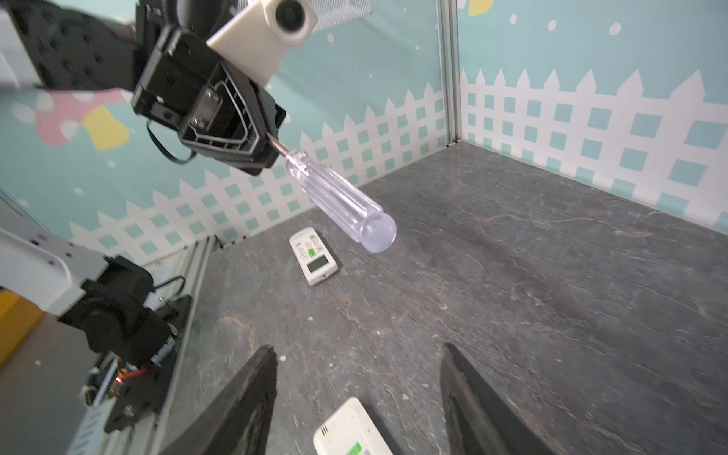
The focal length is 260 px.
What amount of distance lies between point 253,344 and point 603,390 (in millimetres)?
399

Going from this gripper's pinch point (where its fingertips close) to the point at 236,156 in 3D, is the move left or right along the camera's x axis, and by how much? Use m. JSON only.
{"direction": "left", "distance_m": 0.080}

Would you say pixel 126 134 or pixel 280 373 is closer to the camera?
pixel 280 373

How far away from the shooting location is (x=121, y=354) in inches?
13.83

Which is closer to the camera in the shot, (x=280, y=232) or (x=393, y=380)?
(x=393, y=380)

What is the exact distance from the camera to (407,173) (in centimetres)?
64.2

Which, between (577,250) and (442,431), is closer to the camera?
(442,431)

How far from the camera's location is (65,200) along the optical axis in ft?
1.77

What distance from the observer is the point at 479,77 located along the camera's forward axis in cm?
62.0

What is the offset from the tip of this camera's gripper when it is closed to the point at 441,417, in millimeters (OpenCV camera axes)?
(82, 131, 152)

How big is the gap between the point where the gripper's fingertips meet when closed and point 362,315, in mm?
275

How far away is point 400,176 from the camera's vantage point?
63.7cm

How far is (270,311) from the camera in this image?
410 millimetres

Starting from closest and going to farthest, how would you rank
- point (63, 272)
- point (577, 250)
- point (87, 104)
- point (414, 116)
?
point (63, 272) → point (577, 250) → point (87, 104) → point (414, 116)

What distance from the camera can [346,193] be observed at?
0.11m

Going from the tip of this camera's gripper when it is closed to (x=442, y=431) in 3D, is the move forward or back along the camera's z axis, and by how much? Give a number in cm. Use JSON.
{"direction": "forward", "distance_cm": 14.4}

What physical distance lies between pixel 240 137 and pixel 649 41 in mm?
520

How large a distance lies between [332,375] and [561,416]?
22.4 centimetres

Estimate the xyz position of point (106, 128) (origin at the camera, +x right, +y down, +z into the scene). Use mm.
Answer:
(-504, -165, 512)

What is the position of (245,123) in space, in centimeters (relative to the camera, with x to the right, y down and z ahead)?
(-7.5, -5.8, 17.0)

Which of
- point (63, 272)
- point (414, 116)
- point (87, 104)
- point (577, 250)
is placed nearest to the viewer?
point (63, 272)

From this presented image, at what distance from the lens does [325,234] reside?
53.4cm

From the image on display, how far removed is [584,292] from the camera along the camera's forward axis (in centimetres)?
29.9

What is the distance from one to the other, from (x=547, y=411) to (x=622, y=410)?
0.06 m

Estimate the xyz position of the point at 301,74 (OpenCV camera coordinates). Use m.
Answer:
(-0.128, -0.305, 0.583)

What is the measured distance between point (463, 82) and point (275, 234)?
0.60m

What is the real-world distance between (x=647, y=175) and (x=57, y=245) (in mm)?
806
